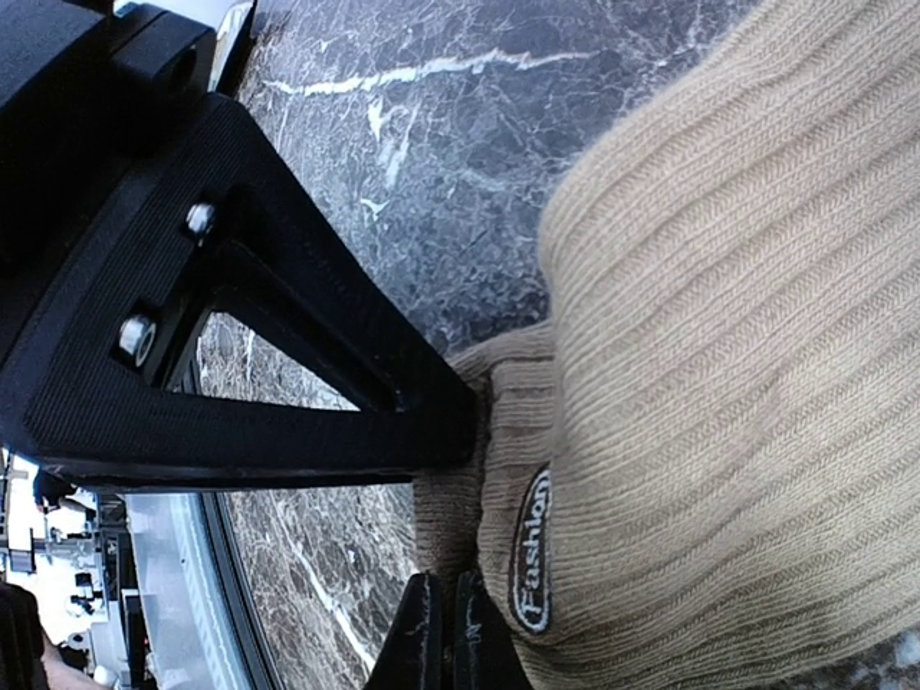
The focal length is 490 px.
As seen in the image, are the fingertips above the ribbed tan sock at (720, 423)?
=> No
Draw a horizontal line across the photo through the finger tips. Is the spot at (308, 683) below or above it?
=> Below
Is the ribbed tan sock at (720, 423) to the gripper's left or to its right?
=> Right
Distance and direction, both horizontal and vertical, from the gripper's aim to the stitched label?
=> Right by 1.4 cm, up by 1.5 cm
